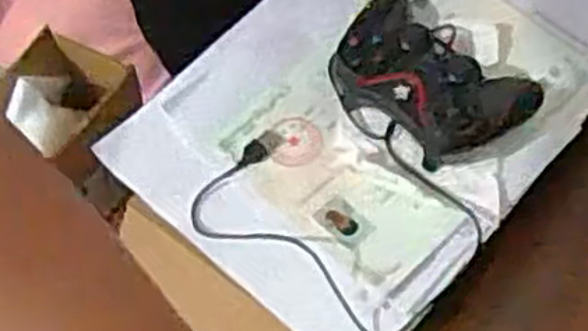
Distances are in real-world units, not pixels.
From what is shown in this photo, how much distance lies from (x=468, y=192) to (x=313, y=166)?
0.115 m

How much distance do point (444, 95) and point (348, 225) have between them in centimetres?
11.5

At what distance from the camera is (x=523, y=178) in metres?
0.683

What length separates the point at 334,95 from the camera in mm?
715

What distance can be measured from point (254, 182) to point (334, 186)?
5.8 centimetres

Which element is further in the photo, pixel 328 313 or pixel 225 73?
pixel 225 73

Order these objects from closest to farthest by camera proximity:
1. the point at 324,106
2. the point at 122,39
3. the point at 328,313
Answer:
the point at 328,313, the point at 324,106, the point at 122,39

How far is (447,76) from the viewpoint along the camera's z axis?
0.666 meters

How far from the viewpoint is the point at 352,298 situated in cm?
64.1

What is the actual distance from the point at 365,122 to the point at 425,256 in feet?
0.378

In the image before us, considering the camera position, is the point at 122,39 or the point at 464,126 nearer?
the point at 464,126

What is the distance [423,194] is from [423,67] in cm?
9.3

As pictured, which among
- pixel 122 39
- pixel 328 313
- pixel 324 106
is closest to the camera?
pixel 328 313

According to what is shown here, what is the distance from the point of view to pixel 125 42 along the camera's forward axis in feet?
3.356

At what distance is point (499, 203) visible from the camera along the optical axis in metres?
0.672

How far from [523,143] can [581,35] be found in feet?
0.348

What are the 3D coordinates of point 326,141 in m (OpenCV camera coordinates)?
(0.024, -0.018, 0.700)

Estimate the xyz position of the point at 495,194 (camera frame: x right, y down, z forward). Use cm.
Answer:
(14.6, 2.1, 67.4)

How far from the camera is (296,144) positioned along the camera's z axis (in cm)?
70.2

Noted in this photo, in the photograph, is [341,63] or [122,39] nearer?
[341,63]

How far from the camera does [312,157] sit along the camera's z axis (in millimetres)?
696

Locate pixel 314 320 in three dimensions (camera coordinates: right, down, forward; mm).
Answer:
(14, 106, 642)

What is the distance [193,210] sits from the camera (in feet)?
2.222
